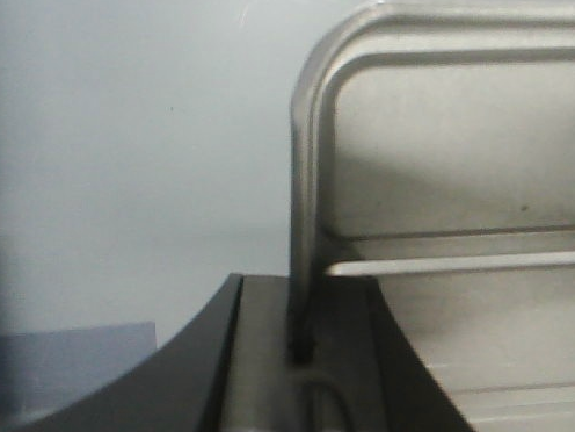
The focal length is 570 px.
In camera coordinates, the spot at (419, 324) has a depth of 160 mm.
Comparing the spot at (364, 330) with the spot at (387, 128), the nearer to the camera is the spot at (364, 330).
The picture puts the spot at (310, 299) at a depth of 108 mm.
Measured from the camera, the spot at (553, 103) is 139 mm away.
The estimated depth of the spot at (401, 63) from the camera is 125 mm.
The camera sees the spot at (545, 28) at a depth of 127 mm.
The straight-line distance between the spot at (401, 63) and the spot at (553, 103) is 43 mm.
